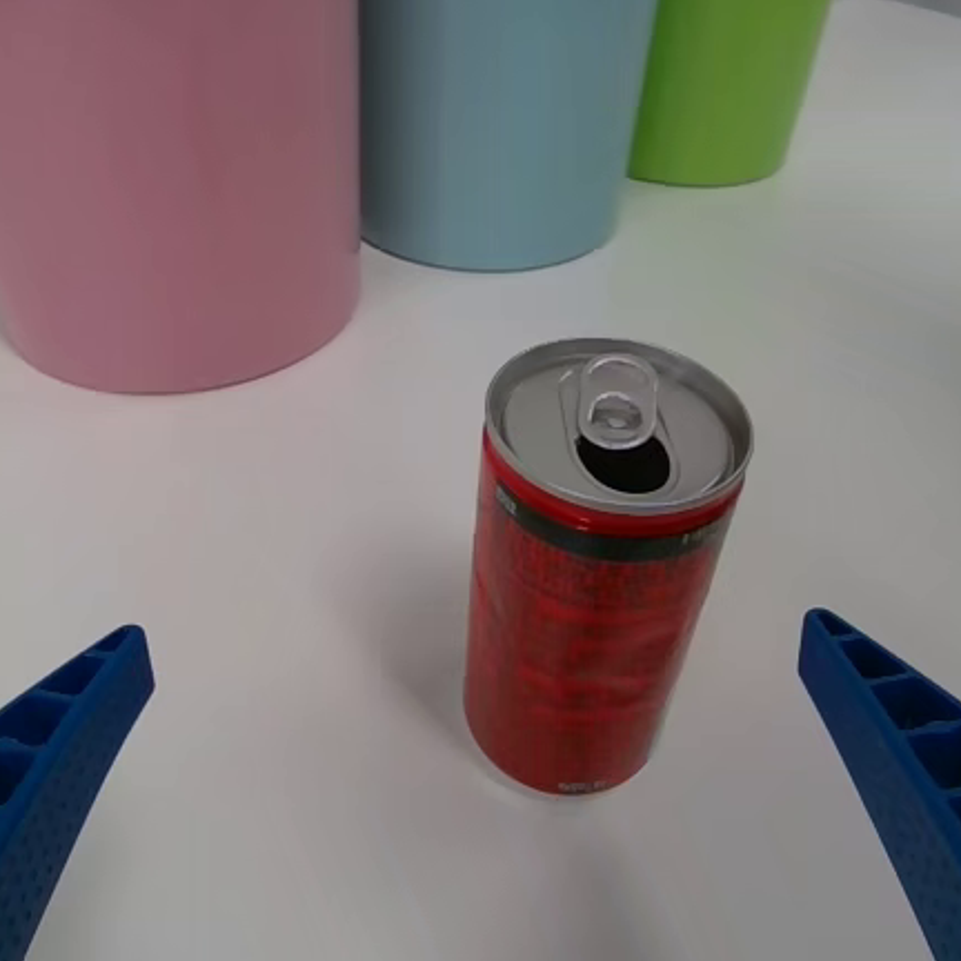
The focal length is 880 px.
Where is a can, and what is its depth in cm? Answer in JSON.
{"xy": [608, 568], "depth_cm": 16.2}
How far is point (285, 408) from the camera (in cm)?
33.1
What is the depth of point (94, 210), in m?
0.286
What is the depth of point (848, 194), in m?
0.512
